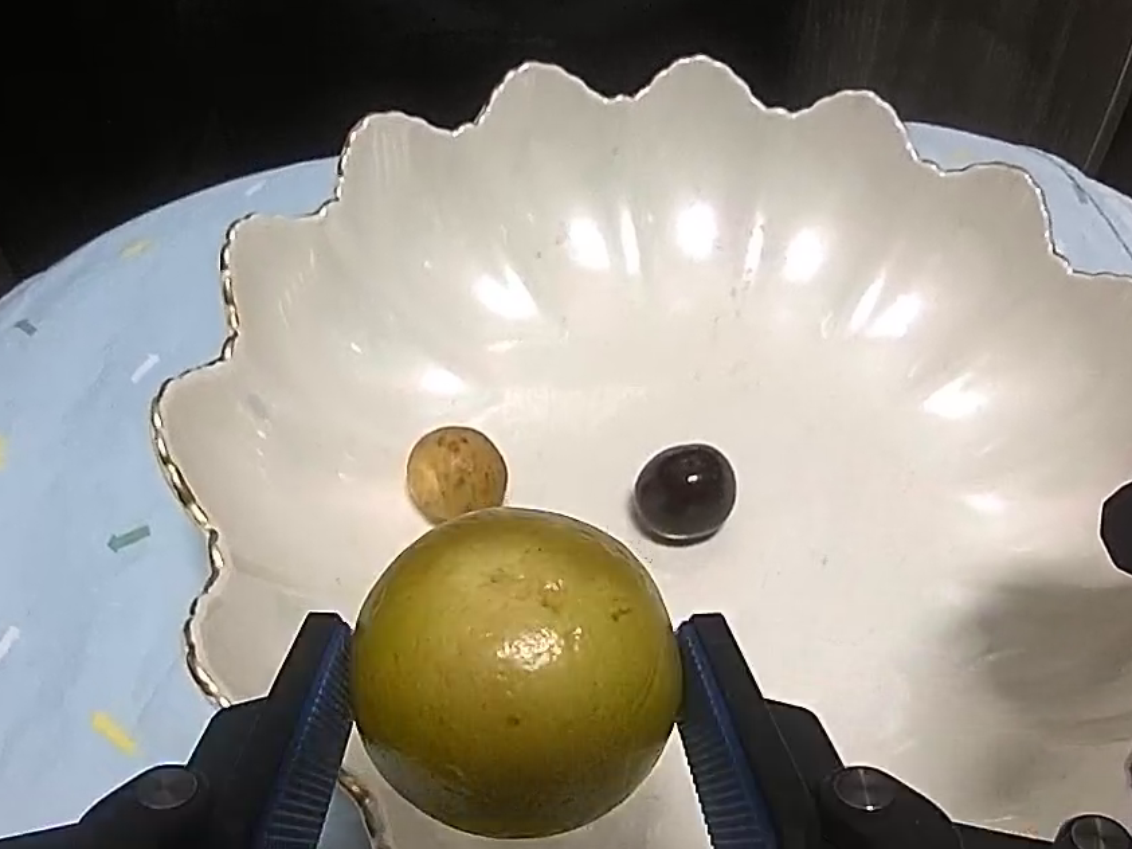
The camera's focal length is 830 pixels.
* **the small dark round fruit near <685, 493> observed depth (m):** 0.21
* **the white scalloped bowl depth estimate (m):** 0.28
* **deeper of the small tan fruit near <457, 473> and the yellow-green round fruit near <517, 672>:** small tan fruit
